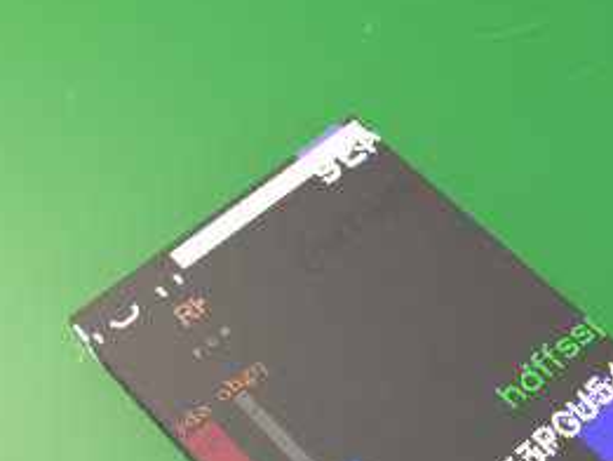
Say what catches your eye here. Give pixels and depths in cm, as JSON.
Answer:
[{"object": "book", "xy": [400, 415], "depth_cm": 36.0}]

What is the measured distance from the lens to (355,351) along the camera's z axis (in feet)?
1.23

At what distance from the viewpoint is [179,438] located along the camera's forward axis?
0.37 metres

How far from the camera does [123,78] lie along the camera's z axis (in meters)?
0.48

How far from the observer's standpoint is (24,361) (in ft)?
1.35

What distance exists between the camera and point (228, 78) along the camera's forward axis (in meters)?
0.47

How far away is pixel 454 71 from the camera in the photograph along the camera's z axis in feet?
1.52
